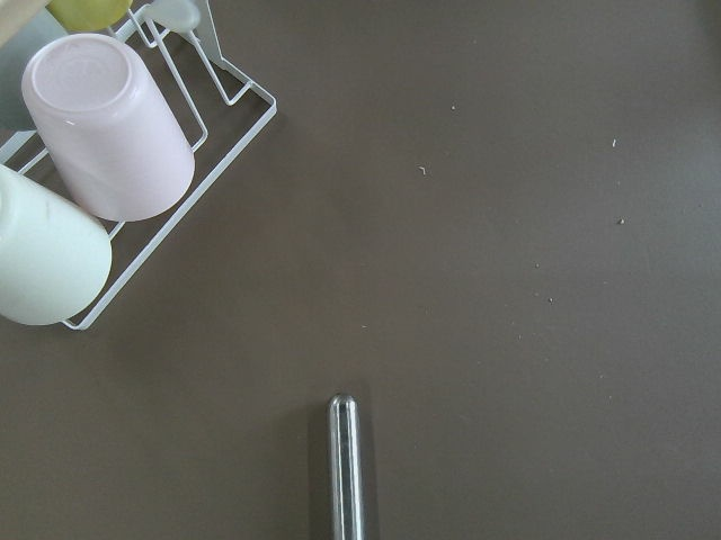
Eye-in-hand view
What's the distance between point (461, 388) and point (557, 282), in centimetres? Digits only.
12.0

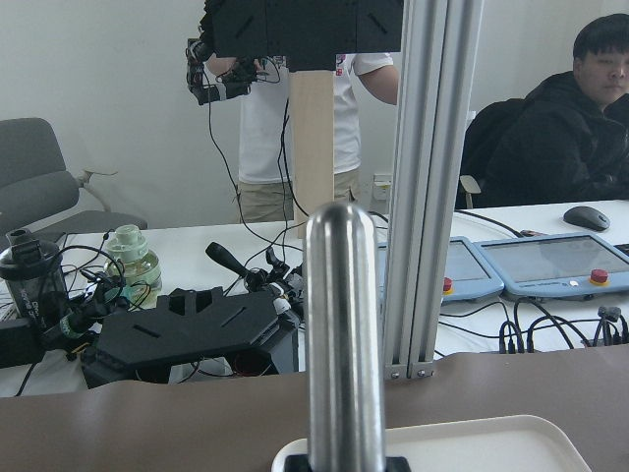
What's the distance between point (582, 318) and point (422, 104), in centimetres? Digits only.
62.3

